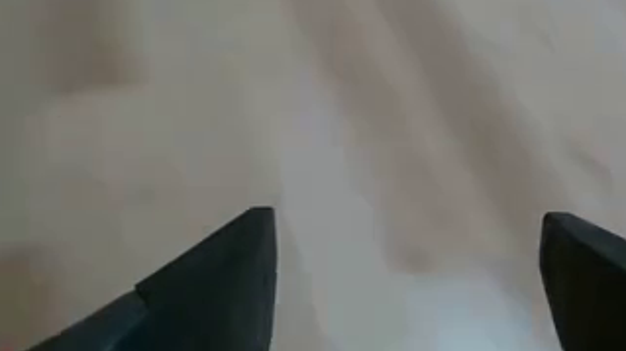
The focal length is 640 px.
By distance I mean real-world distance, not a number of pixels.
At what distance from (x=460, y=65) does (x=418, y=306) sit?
130 mm

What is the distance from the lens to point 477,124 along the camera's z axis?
0.995 feet

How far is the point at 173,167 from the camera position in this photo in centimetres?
29.9

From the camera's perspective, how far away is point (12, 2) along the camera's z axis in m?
0.359

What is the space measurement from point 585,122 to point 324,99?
0.127 meters

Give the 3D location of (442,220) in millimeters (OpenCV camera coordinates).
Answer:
(57, 19, 277)

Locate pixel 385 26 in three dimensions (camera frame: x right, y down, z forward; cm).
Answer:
(4.0, -8.1, 33.9)

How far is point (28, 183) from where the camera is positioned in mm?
297

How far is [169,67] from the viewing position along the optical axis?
330mm

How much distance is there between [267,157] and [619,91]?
0.584 feet

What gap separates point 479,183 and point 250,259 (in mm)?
215

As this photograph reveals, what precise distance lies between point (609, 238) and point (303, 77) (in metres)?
0.246

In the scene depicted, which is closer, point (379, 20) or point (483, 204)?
point (483, 204)

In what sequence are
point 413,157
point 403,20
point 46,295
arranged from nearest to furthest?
point 46,295 < point 413,157 < point 403,20

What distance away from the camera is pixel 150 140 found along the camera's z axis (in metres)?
0.307

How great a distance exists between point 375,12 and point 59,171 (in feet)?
0.587

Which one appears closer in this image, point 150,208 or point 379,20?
point 150,208

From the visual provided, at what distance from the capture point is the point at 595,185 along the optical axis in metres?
0.283

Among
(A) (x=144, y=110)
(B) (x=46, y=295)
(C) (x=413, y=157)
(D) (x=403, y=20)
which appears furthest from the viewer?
(D) (x=403, y=20)

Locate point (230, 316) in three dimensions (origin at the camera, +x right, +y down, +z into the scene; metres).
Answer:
(-0.010, 0.017, 0.082)

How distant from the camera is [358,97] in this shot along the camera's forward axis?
12.41 inches

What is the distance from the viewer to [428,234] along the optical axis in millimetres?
274
